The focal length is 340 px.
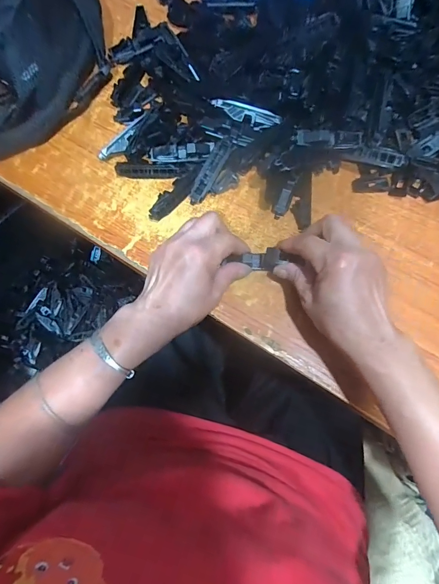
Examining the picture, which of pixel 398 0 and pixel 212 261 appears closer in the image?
pixel 212 261

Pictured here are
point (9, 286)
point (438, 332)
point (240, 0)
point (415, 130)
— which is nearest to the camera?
point (438, 332)

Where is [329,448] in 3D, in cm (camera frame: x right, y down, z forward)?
(14.1, 20.1, 43.1)

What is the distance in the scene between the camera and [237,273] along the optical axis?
35.7 cm

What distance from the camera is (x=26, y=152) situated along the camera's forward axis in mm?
420

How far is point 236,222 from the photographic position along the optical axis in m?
0.395

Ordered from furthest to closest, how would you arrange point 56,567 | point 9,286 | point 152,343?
point 9,286 > point 152,343 > point 56,567

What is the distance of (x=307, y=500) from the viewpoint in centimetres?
36.2

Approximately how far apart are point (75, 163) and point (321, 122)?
29.6cm

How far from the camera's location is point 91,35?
0.418 m

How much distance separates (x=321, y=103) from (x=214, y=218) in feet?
0.596

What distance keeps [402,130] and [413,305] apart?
0.211 metres

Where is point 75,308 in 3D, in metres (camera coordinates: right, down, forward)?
(-0.327, 0.037, 0.765)

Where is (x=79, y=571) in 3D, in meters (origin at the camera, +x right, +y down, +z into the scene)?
(-0.083, 0.165, 0.199)

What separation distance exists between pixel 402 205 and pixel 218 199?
0.717 feet

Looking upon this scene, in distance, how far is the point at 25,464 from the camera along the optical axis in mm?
287

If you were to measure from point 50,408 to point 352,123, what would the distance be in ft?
1.377

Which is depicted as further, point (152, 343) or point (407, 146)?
point (407, 146)

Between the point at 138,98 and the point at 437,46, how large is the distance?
36.5 cm

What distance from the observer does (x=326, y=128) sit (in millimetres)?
378

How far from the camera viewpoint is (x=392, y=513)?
0.508 m

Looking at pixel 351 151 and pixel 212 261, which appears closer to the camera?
pixel 212 261

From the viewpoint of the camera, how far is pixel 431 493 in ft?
0.859
